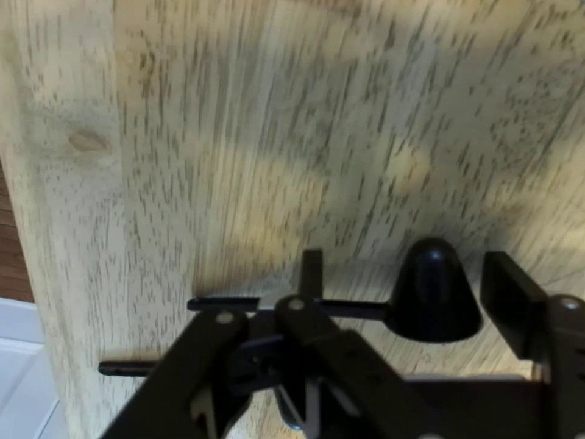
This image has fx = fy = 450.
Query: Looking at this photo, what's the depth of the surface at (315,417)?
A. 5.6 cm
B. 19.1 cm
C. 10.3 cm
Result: C. 10.3 cm
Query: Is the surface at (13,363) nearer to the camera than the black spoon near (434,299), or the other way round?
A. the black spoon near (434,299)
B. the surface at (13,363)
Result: A. the black spoon near (434,299)
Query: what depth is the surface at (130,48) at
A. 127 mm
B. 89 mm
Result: A. 127 mm
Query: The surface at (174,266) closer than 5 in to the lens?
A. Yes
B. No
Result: B. No
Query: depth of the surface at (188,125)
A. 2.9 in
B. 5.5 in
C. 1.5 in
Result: B. 5.5 in
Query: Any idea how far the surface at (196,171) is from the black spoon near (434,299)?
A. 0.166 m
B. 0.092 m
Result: B. 0.092 m
